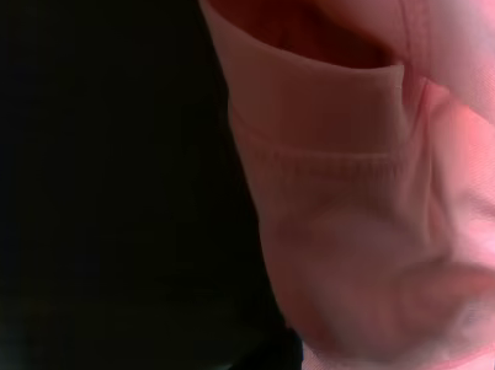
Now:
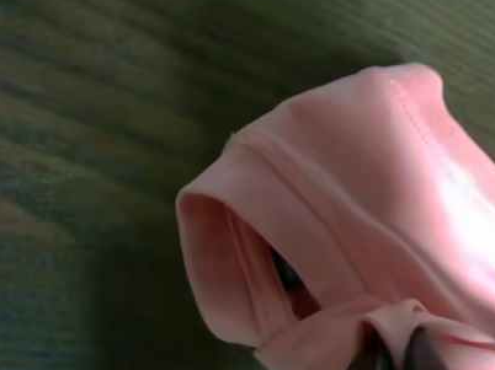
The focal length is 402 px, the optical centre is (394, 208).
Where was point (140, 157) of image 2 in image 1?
out of view
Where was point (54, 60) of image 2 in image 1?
out of view
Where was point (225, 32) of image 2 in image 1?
out of view
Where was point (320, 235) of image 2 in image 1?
out of view
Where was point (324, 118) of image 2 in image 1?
out of view
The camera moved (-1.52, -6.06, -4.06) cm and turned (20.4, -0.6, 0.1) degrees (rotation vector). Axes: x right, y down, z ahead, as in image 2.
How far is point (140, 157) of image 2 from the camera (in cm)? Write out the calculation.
In image 1: out of view, so can't triangulate
Depth by eye ≈ 11.5 cm
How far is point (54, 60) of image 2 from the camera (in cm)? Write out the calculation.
In image 1: out of view, so can't triangulate
Depth by eye ≈ 10.9 cm
